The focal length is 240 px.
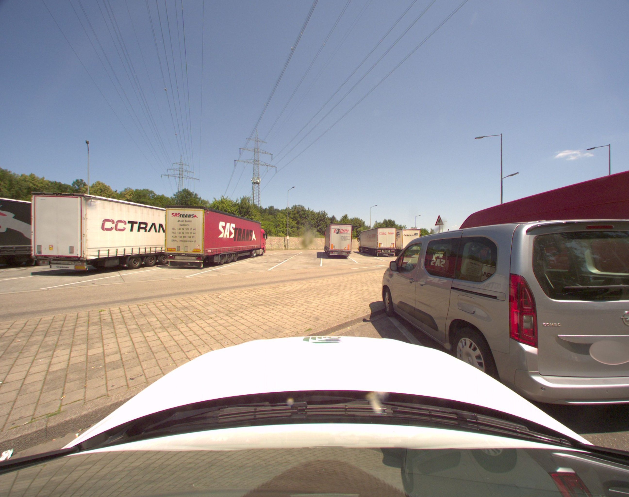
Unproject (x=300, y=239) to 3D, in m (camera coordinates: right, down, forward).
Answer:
(-3.99, -1.67, 51.77)

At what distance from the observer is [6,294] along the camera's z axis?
8040 mm

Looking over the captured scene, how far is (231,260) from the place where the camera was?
64.4 ft

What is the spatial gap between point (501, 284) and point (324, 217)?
59.9 metres

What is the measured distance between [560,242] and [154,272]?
16524mm

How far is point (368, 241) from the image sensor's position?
124 feet

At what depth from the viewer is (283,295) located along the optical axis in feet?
22.2

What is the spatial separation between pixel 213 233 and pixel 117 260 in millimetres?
5392

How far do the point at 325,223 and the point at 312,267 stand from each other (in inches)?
1736

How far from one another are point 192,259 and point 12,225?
984cm

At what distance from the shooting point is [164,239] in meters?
17.2

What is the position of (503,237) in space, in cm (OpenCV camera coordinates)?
(175, -9, 223)

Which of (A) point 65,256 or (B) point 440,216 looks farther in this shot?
(B) point 440,216

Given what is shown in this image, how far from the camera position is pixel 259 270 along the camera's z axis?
15.3 meters

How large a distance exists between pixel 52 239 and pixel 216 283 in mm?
8954

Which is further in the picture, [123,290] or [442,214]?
[442,214]

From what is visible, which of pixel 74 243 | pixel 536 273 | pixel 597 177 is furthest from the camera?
pixel 74 243

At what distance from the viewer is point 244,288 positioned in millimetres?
8376

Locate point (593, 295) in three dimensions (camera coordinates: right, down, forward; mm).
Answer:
(2355, 414, 2020)

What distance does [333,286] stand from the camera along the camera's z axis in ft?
27.1

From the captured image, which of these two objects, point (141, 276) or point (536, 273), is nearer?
point (536, 273)

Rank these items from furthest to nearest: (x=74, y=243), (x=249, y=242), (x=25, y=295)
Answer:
(x=249, y=242), (x=74, y=243), (x=25, y=295)

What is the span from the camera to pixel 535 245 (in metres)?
2.07
